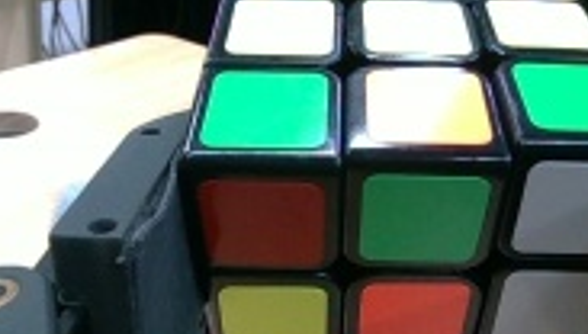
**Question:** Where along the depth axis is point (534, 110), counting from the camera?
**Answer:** Approximately 8.3 centimetres.

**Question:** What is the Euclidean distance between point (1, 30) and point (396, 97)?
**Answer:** Approximately 205.1 centimetres.

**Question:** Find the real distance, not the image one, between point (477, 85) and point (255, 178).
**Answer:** Approximately 3.1 centimetres.

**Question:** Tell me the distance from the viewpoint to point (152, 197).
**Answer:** Approximately 8.2 centimetres.

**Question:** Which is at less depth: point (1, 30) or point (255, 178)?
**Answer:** Point (255, 178).

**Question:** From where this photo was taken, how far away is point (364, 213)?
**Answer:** Approximately 8.5 centimetres.

